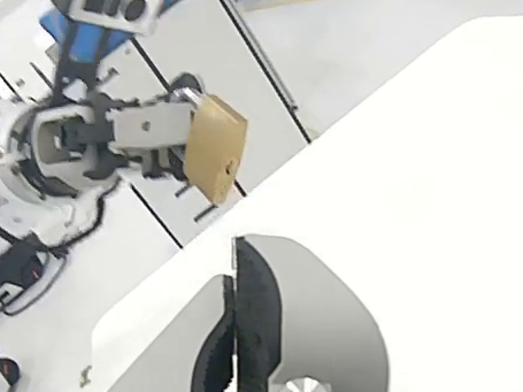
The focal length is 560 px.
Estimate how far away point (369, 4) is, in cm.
392.0
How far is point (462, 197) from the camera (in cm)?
41.3
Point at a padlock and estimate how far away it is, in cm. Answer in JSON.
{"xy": [214, 145], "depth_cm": 26.9}
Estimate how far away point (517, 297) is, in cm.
31.5
